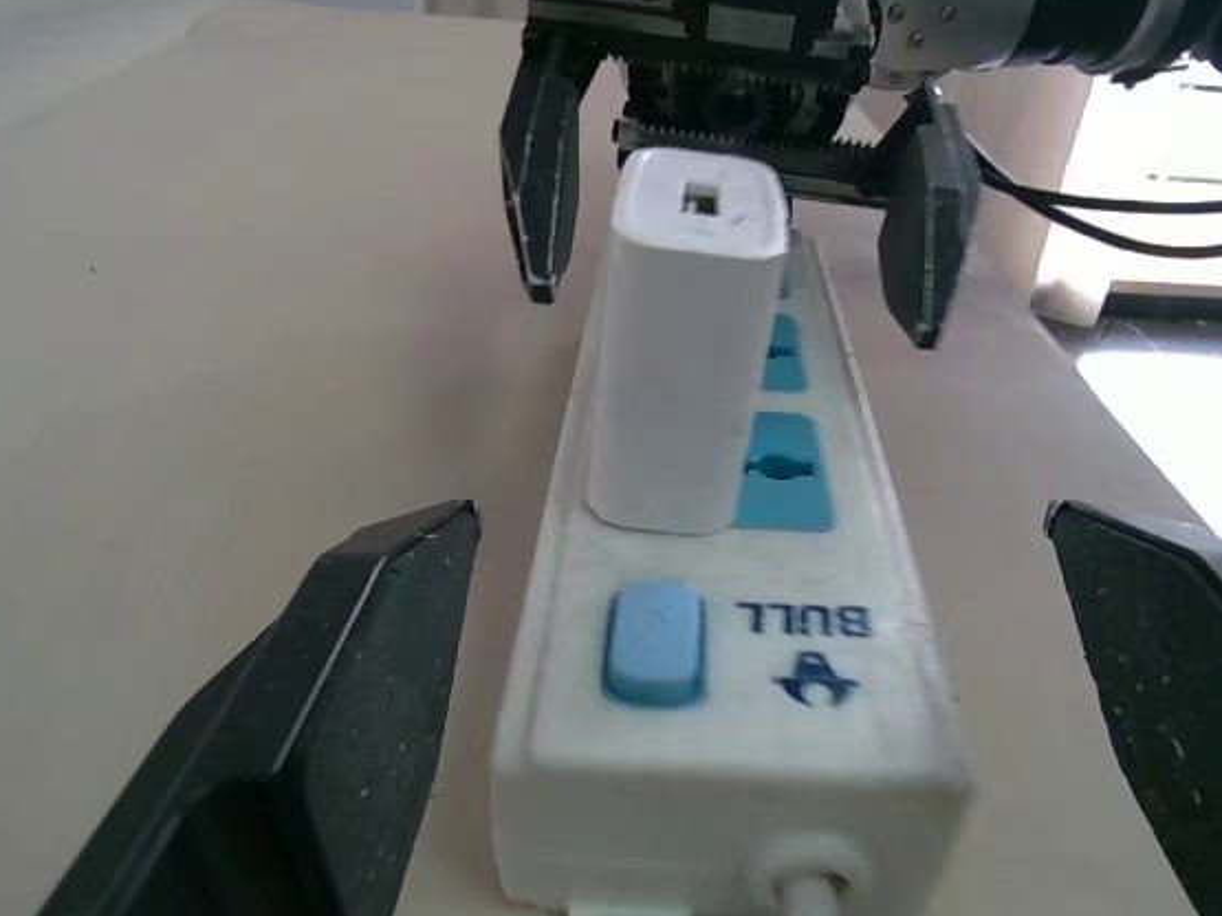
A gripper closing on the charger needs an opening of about 2.2 cm.
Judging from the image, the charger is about 5.7 cm long.
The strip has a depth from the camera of 11.5 cm.
